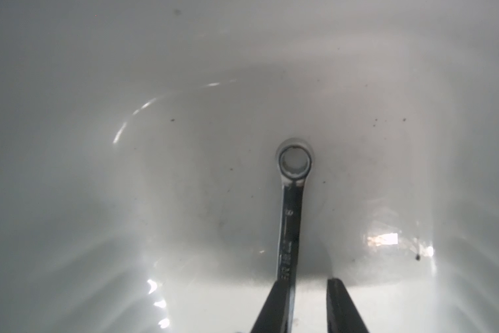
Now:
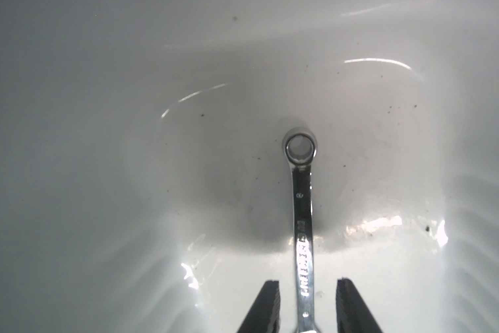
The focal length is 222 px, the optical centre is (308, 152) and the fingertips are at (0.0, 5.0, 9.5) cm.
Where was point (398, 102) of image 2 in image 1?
[385, 115]
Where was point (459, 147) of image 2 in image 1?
[452, 167]
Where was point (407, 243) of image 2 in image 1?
[395, 272]
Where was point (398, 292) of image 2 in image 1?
[385, 326]
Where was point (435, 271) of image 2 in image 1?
[425, 305]
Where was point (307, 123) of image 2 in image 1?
[297, 134]
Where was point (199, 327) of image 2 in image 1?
out of view
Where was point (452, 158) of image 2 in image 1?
[441, 180]
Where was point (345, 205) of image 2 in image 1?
[326, 225]
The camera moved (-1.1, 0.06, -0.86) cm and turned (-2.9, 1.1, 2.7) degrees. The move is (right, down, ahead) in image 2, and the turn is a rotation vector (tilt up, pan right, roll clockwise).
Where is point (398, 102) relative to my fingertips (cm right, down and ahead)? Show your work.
Match in image 1: (385, 115)
Lens distortion: small
Without the rotation = (385, 115) rotated by (2.9, -1.1, -2.7) degrees = (379, 100)
Disparity in x = 379 - 398 = -19 px
Pixels from centre = 379 - 308 = 71 px
Depth = (focal length * move right - pixels from centre * move ahead) / disparity = (222 * (-1.1) - 71 * (-0.86)) / (-19) = (-244.2 - (-61.06)) / (-19) = -183.14 / (-19) = 9.6 cm
Right of the camera ≈ 3.9 cm
Down from the camera ≈ -2.0 cm
From the fingertips = (right, down, depth) - fingertips = (3.9, -2.0, 9.6) - (0.0, 5.0, 9.5) = (3.9, -7.0, 0.1) cm
If I closed now, would that point be between the fingertips? no
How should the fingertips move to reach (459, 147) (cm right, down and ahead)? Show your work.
Match in image 1: (452, 167)
Lens distortion: small, but non-square pixels can throw off triangulation
Estimated depth ≈ 9.5 cm
Right of the camera = (x - centre x) * depth / focal length = (459 - 308) * 9.5 / 222 = 6.5 cm
Down from the camera = (y - centre y) * depth / focal length = (147 - 152) * 9.5 / 222 = -0.2 cm
From the fingertips = (right, down, depth) - fingertips = (6.5, -0.2, 9.5) - (0.0, 5.0, 9.5) = (6.5, -5.2, 0.0) cm
If I closed now, would that point be between the fingertips? no
